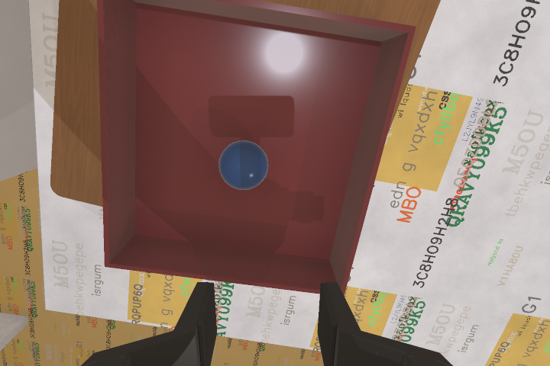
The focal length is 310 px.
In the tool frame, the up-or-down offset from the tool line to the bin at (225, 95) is 6.6 centimetres up.
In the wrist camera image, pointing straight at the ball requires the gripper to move up.
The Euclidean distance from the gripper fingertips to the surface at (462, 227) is 28.1 centimetres.
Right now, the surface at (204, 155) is 19.8 centimetres from the gripper tips.
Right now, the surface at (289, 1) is 23.7 centimetres from the gripper tips.
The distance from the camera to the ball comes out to 24.4 centimetres.
